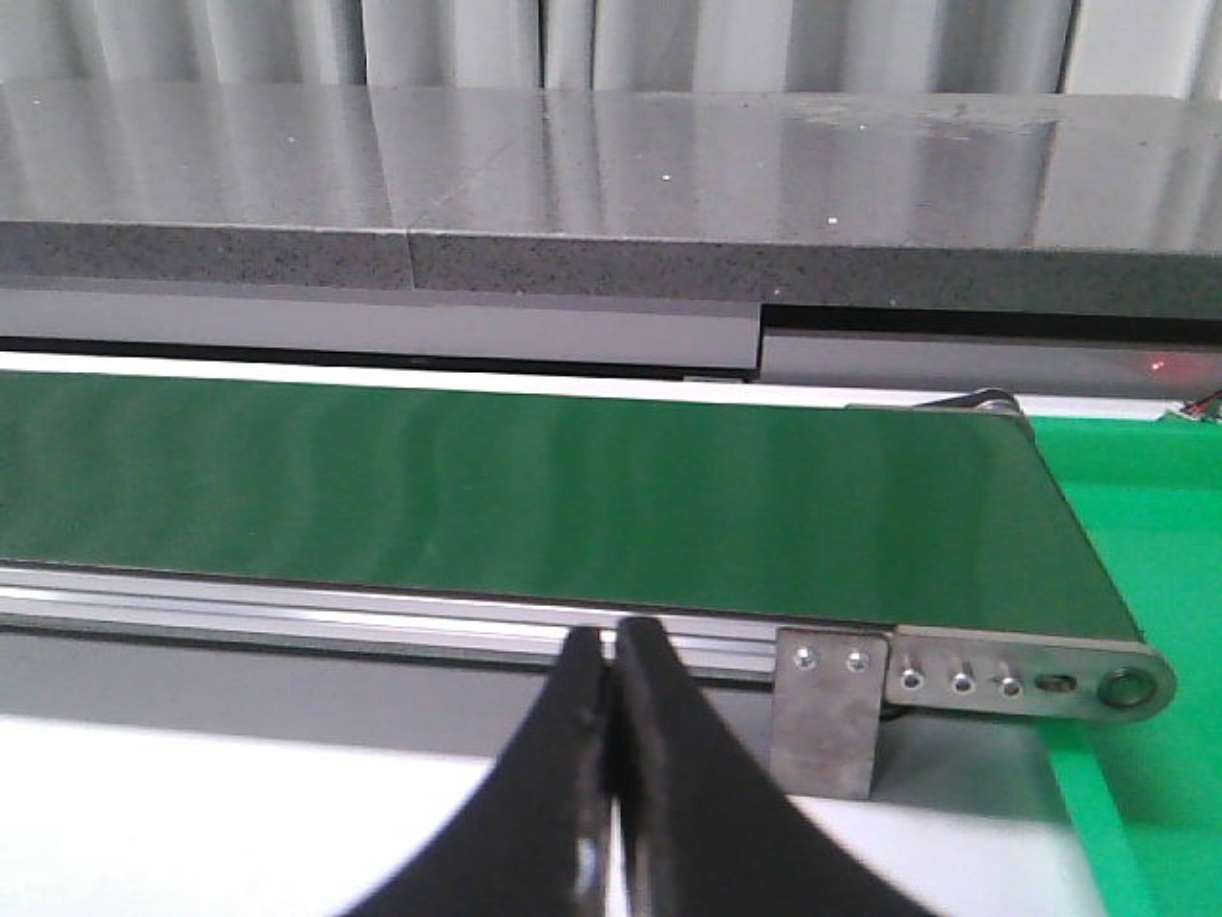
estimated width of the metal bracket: 33 mm
